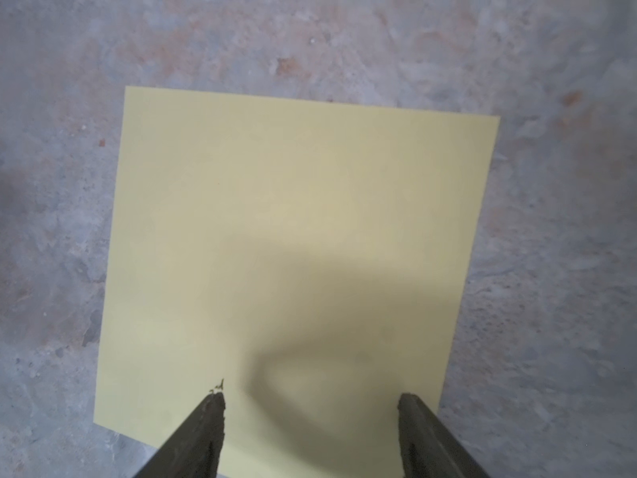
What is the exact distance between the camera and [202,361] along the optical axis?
0.110m

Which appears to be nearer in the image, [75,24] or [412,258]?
[412,258]

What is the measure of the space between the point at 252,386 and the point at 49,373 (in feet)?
0.352

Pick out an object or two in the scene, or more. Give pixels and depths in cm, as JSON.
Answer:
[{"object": "counter", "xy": [581, 247], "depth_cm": 8.8}]

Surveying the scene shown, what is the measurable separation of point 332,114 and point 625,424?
13.4 centimetres

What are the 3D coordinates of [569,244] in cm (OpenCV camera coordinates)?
(8.0, 0.2, 8.8)

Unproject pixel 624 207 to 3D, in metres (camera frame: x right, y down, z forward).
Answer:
(0.093, -0.009, 0.086)

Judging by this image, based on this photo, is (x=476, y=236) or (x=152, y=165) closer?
(x=476, y=236)

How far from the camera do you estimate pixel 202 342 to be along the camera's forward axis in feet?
0.360

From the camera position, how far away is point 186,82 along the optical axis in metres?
0.111

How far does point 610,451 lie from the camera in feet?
0.281

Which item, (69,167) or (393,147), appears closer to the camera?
(393,147)

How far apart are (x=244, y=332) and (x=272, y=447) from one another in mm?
45

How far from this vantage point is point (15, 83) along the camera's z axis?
127mm

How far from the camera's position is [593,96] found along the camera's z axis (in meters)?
0.088

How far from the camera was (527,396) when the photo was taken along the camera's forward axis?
0.294 ft

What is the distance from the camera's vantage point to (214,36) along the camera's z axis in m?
0.109
